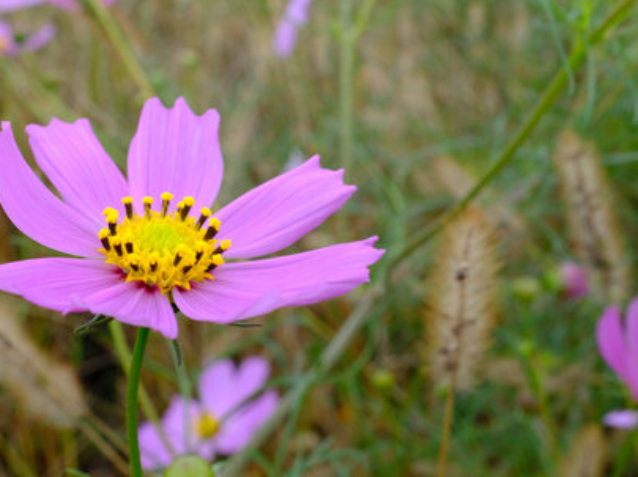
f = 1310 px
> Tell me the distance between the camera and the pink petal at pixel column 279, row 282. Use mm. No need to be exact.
199 millimetres
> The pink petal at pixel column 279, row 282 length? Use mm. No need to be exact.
32 millimetres
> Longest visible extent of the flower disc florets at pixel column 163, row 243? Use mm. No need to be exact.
21 millimetres
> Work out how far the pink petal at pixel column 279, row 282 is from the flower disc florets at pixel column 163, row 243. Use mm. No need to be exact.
22 millimetres
